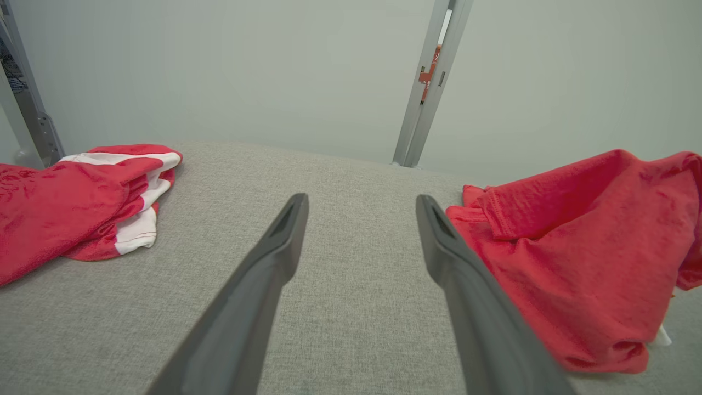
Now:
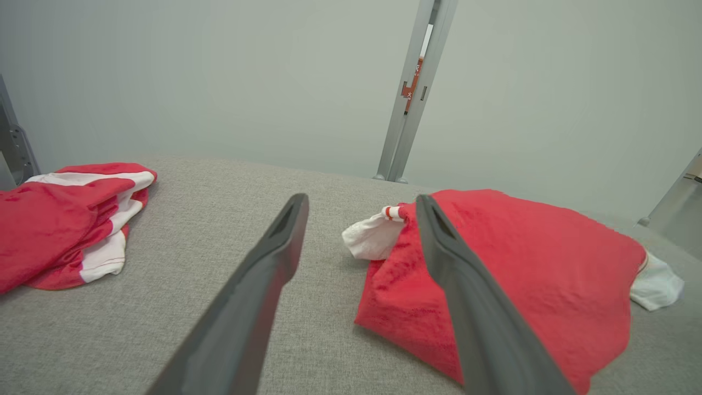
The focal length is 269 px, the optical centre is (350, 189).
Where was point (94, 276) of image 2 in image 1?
[128, 248]
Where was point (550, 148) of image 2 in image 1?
[572, 136]
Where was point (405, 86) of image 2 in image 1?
[423, 71]
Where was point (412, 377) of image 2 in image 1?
[436, 350]
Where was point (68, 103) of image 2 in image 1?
[92, 91]
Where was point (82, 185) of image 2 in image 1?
[113, 164]
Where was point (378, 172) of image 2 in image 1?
[394, 159]
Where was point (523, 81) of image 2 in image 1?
[545, 66]
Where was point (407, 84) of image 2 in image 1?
[424, 70]
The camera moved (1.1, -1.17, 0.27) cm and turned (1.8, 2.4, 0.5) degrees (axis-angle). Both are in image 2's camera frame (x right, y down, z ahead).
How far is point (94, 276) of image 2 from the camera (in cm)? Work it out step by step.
Match in image 1: (128, 248)
Lens distortion: too large to triangulate
Depth ≈ 20.0 cm
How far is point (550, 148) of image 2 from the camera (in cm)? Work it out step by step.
Match in image 1: (572, 136)
Lens distortion: small
Without the rotation = (572, 136) rotated by (-1.8, -2.4, -0.5) degrees = (552, 144)
Shift in y = 144 - 148 = -4 px, too small to triangulate
Depth ≈ 76.7 cm
